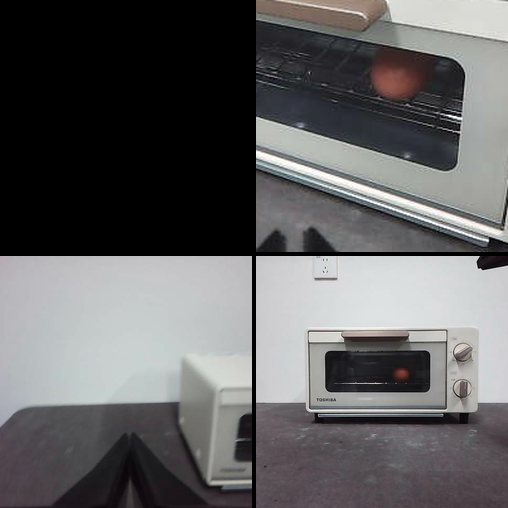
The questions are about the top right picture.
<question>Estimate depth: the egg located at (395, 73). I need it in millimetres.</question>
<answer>~358 mm.</answer>
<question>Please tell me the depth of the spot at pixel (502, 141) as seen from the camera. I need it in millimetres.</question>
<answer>~354 mm.</answer>
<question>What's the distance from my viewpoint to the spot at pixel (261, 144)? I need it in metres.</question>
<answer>~0.457 m.</answer>
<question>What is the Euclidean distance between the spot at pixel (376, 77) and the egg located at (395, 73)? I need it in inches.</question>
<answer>~0.5 in.</answer>
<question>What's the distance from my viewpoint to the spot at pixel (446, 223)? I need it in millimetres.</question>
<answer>~416 mm.</answer>
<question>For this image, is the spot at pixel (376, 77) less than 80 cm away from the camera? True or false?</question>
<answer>True.</answer>
